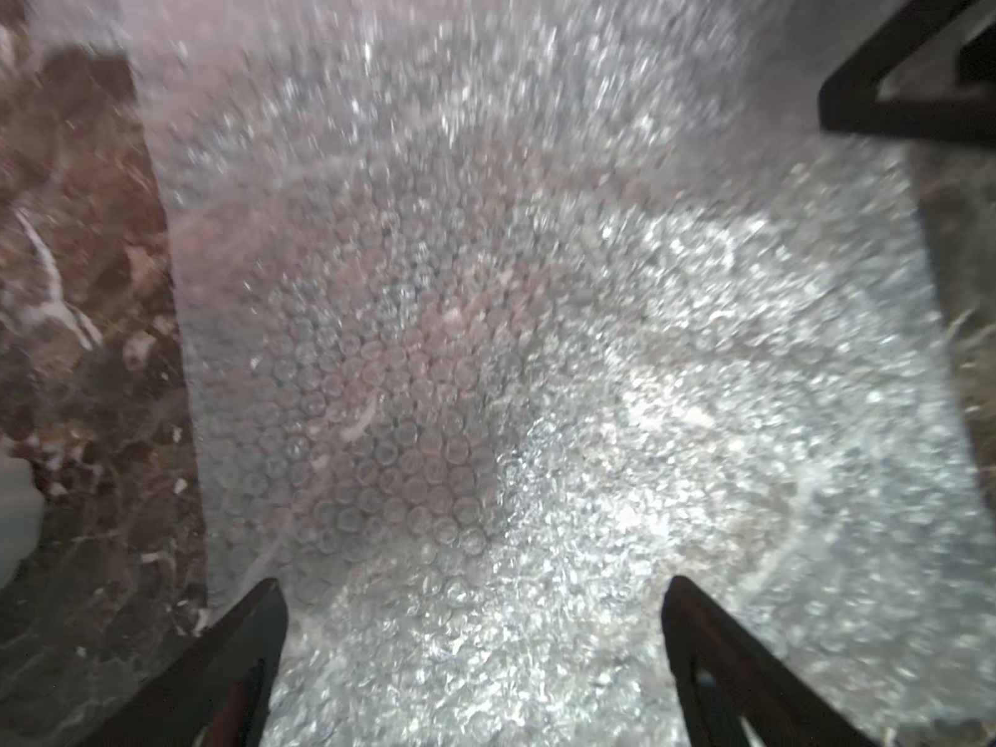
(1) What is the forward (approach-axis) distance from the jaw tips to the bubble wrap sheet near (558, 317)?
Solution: ~4.3 inches
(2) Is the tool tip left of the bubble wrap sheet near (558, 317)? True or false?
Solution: true
